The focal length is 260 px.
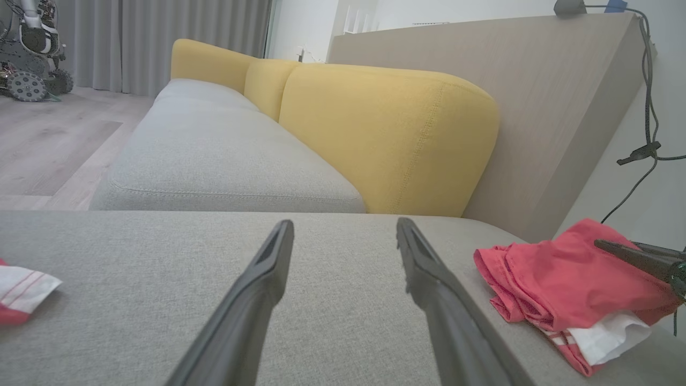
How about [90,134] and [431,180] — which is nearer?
[431,180]

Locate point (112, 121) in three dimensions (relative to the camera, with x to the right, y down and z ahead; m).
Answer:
(-1.618, -0.588, 1.771)

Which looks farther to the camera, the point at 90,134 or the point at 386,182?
the point at 90,134

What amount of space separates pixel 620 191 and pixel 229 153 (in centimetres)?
103.6

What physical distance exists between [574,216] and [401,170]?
0.59 m

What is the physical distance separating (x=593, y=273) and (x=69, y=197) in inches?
55.25

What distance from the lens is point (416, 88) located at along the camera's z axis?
65.0cm

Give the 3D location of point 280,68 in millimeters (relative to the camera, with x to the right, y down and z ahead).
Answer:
(-371, -814, 1543)

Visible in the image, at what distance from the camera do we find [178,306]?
19.7 centimetres

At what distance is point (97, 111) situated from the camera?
1.88 metres

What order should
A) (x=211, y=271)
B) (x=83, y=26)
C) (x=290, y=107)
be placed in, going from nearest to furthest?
1. (x=211, y=271)
2. (x=290, y=107)
3. (x=83, y=26)

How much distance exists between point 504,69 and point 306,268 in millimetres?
831

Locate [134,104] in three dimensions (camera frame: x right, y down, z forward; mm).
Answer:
(-1945, -944, 2373)

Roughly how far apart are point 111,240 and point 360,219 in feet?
1.07

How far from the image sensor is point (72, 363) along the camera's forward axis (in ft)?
0.47

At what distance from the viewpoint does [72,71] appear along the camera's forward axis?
2423 millimetres

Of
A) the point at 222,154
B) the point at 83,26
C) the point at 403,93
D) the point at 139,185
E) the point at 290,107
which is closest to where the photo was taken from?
the point at 139,185

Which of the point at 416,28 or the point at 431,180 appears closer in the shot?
the point at 431,180

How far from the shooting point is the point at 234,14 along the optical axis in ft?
9.39

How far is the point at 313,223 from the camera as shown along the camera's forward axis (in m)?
0.39

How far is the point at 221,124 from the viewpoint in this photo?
0.87 m

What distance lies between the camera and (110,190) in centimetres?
43.0

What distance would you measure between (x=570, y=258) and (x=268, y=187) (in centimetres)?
51.0
